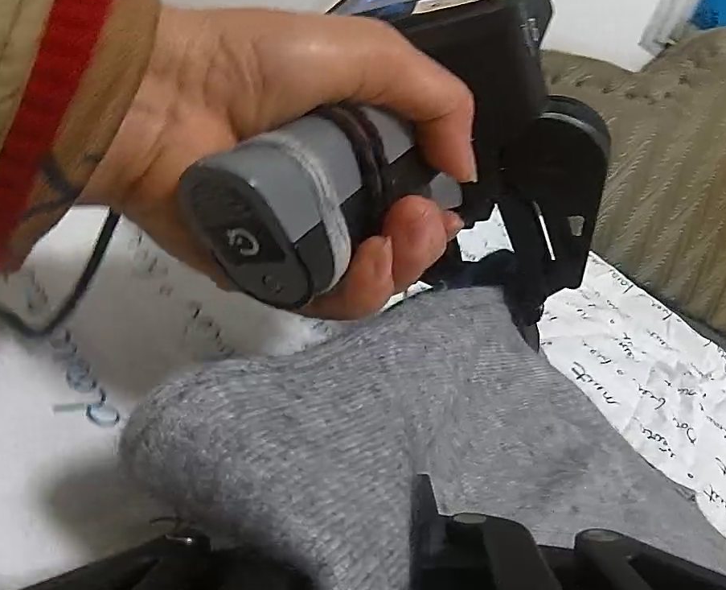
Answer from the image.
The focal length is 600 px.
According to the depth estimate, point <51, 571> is 127 millimetres from the camera.
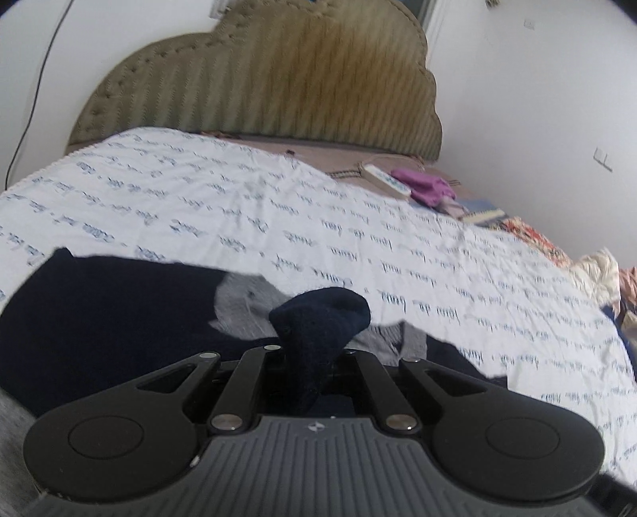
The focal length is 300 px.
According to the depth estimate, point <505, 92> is 1480 millimetres from the camera.
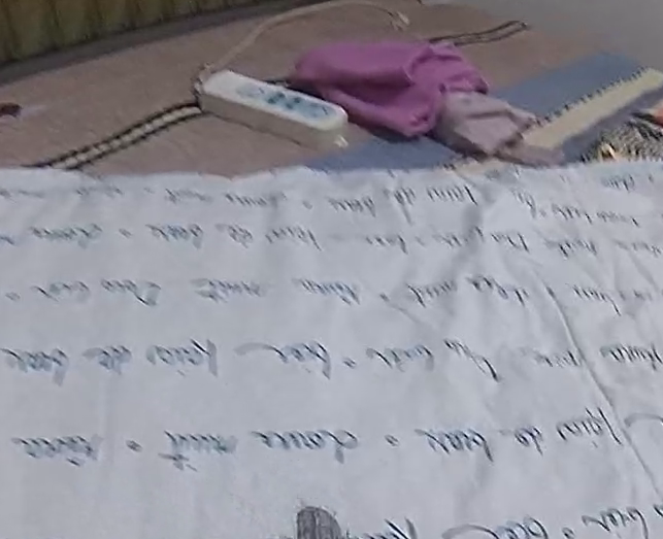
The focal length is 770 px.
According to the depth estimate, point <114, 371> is 406 millimetres from the camera.
